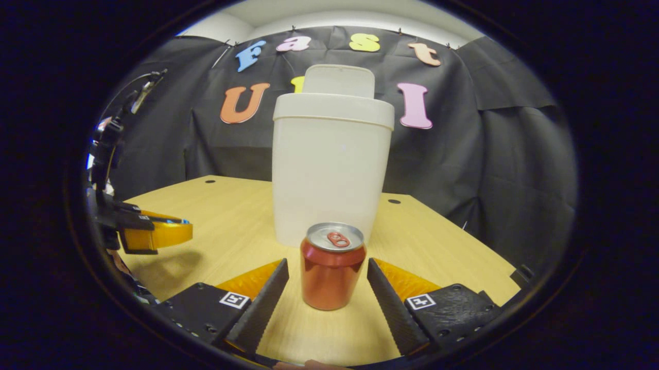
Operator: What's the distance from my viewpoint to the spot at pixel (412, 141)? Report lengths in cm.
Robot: Approx. 68.0 cm.
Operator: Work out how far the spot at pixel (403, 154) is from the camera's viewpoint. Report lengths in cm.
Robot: Approx. 70.8 cm.
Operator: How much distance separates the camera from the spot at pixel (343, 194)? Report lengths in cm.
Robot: Approx. 25.5 cm.
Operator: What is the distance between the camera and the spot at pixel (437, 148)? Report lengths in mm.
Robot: Approx. 668 mm.
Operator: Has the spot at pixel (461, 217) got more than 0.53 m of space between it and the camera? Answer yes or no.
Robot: Yes.
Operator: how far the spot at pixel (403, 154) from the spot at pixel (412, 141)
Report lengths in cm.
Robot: Approx. 8.9 cm.
